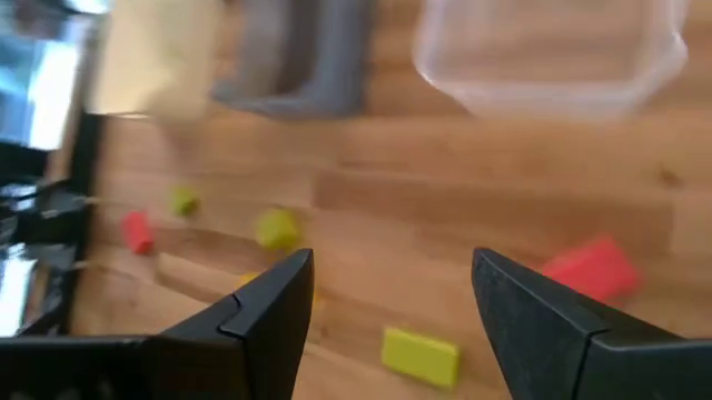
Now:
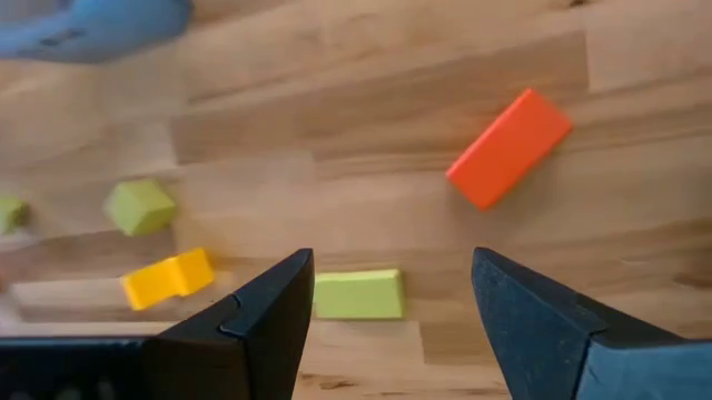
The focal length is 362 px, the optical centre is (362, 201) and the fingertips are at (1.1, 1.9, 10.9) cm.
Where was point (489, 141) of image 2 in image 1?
[560, 265]
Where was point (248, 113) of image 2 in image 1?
[379, 185]
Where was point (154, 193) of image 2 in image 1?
[288, 222]
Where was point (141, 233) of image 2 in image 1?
[268, 248]
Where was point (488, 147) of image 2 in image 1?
[560, 270]
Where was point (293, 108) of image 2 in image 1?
[413, 193]
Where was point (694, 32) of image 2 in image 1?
out of view
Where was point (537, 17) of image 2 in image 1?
[633, 184]
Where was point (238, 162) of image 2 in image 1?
[358, 219]
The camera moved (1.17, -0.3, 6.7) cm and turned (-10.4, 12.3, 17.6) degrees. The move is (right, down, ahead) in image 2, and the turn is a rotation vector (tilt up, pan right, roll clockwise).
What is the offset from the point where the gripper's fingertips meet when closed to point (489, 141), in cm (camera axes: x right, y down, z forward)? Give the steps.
Match in image 1: (560, 265)
Lens distortion: small, but the shift is too small to rely on once the turn is undone
Depth by eye ~ 18.9 cm
Right of the camera = (x - centre x) * depth / focal length = (489 - 362) * 18.9 / 362 = 6.6 cm
Down from the camera = (y - centre y) * depth / focal length = (141 - 201) * 18.9 / 362 = -3.1 cm
Offset = (right, down, depth) - fingertips = (6.6, -3.1, 18.9) - (1.1, 1.9, 10.9) = (5.5, -5.0, 8.0) cm
Would closing now pinch that exact spot? no
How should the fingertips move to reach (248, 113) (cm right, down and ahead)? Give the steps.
Match in image 1: (379, 185)
Lens distortion: small
Without the rotation = (379, 185) rotated by (10.4, -12.3, -17.6) degrees = (285, 126)
Shift in x = 285 - 248 = 37 px
Pixels from centre = 285 - 362 = -77 px
Depth = (focal length * move right - pixels from centre * move ahead) / shift = (362 * 1.17 - (-77) * 6.7) / 37 = (423.54 - (-515.9)) / 37 = 939.44 / 37 = 25.4 cm
Right of the camera = (x - centre x) * depth / focal length = (248 - 362) * 25.4 / 362 = -8.0 cm
Down from the camera = (y - centre y) * depth / focal length = (113 - 201) * 25.4 / 362 = -6.2 cm
Offset = (right, down, depth) - fingertips = (-8.0, -6.2, 25.4) - (1.1, 1.9, 10.9) = (-9.1, -8.1, 14.5) cm
Would closing now pinch that exact spot? no
